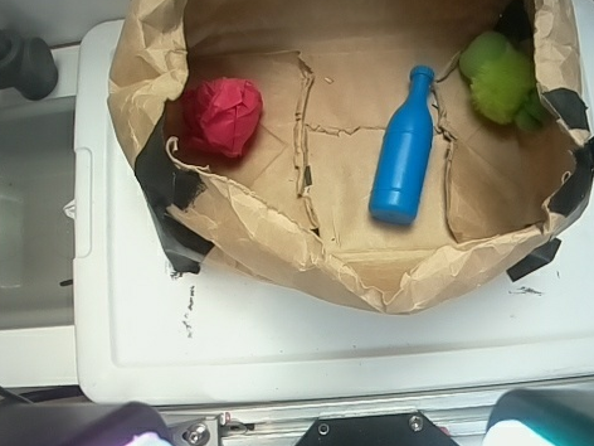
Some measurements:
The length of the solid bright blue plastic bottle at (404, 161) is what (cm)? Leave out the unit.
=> 11.4
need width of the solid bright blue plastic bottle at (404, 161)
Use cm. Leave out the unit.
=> 3.2
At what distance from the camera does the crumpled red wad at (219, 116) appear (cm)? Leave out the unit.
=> 25.8
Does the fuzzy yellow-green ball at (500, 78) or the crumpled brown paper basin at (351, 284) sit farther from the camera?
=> fuzzy yellow-green ball
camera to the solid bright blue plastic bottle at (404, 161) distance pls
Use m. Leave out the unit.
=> 0.271
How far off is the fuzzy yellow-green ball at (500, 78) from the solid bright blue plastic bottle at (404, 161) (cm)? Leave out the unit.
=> 8.2
